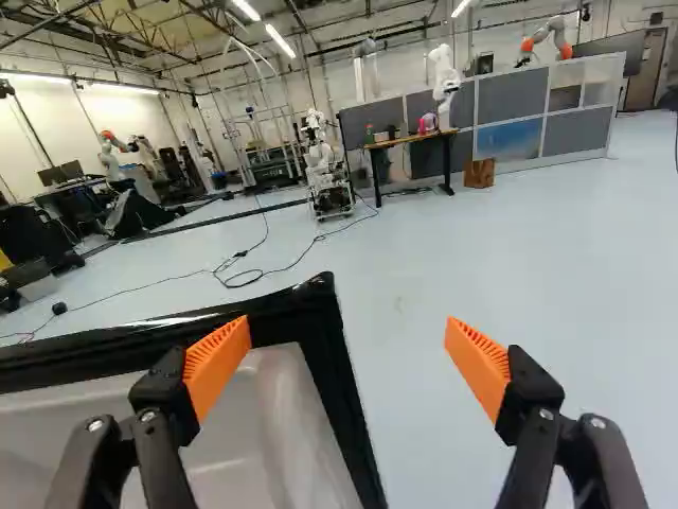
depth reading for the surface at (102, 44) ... 5.66 m
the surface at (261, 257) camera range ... 2.47 m
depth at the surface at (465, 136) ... 3.35 m
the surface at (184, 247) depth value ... 3.18 m
